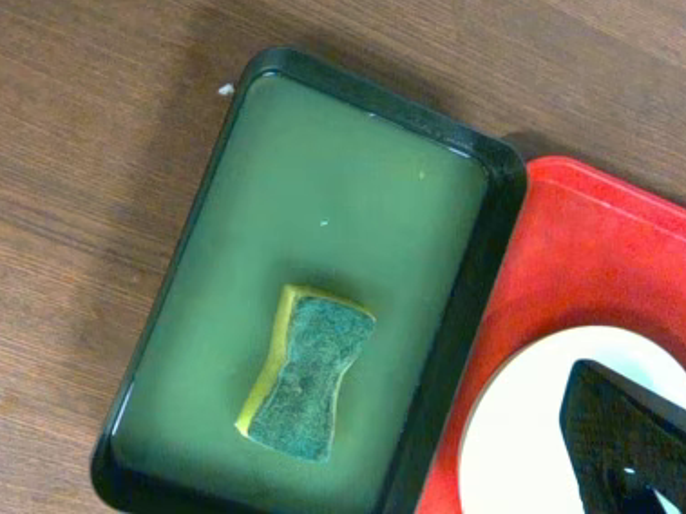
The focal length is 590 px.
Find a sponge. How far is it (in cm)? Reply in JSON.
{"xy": [323, 326], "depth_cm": 34.5}
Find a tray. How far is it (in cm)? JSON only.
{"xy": [621, 261], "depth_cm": 41.3}
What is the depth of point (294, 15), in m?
0.38
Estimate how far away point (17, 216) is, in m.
0.34
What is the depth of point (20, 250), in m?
0.34
